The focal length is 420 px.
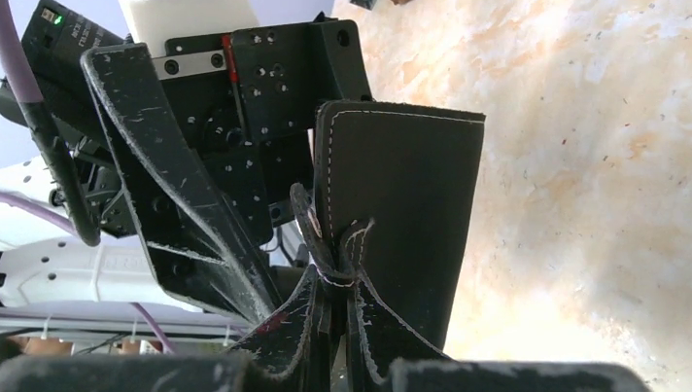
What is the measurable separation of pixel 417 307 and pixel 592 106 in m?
0.164

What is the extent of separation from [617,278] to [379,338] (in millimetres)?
180

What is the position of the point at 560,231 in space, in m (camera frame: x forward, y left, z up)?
(0.241, -0.125, -0.021)

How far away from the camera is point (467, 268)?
30.8cm

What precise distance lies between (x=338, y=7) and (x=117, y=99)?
0.602 m

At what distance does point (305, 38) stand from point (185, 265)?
0.118 metres

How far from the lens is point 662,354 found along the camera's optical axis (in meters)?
0.181

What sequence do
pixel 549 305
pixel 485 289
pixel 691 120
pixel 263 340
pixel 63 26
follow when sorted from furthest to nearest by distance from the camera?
pixel 485 289
pixel 549 305
pixel 63 26
pixel 691 120
pixel 263 340

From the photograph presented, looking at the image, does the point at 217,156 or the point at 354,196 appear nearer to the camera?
the point at 354,196

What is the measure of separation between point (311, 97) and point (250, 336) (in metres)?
0.147

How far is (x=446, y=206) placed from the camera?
0.154 m

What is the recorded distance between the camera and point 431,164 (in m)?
0.147

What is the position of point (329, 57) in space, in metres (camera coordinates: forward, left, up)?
(0.194, 0.007, 0.063)

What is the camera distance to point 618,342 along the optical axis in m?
0.199

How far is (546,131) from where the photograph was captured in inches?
10.35

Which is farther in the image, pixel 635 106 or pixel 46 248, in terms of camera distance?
pixel 46 248

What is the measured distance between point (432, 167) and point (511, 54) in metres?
0.200

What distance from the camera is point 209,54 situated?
184 millimetres

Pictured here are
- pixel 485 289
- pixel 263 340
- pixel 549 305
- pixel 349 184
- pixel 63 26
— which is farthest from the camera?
pixel 485 289

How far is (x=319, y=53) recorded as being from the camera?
0.653 ft

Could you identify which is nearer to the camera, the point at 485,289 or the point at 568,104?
the point at 568,104

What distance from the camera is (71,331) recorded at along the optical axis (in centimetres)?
73.0

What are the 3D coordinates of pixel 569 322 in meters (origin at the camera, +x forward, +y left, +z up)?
(0.225, -0.123, -0.069)
